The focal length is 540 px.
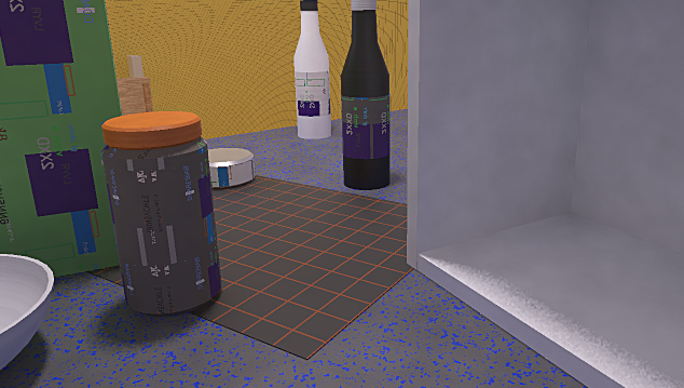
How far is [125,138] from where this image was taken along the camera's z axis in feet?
1.188

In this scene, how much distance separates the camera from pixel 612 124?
476 millimetres

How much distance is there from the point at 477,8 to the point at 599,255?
22.6 cm

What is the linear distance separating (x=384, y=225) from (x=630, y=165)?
9.36 inches

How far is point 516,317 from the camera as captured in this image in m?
0.360

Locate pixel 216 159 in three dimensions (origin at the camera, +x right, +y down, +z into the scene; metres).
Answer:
(-0.159, -0.044, 0.693)

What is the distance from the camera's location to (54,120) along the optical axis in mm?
438

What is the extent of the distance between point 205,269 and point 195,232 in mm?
32

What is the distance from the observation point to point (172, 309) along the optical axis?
400 mm

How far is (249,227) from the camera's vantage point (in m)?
0.566

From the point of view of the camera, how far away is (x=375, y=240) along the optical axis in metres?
0.524

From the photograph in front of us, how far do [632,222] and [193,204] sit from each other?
37.6cm

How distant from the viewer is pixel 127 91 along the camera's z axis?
258.5 centimetres

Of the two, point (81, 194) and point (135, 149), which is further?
point (81, 194)

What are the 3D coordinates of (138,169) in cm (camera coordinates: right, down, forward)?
(-13.4, -1.7, 36.5)
